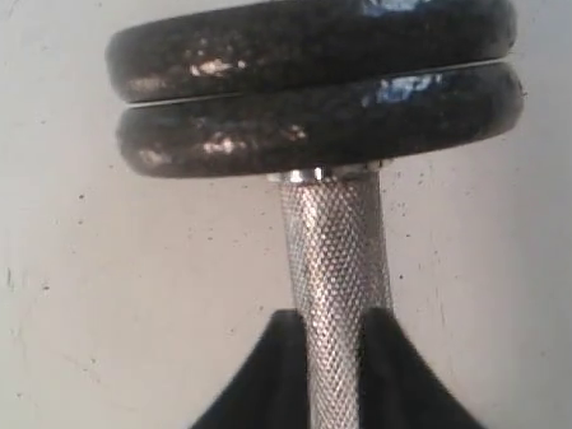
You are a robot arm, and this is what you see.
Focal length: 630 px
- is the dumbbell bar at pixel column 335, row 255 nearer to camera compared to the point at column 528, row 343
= Yes.
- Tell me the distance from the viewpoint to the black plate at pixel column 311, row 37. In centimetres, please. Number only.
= 9.8
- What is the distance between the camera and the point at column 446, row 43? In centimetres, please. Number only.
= 10.4
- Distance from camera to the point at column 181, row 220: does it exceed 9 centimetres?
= Yes.
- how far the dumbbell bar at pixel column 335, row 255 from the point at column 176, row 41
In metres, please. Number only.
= 0.046
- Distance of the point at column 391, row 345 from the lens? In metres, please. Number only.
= 0.099
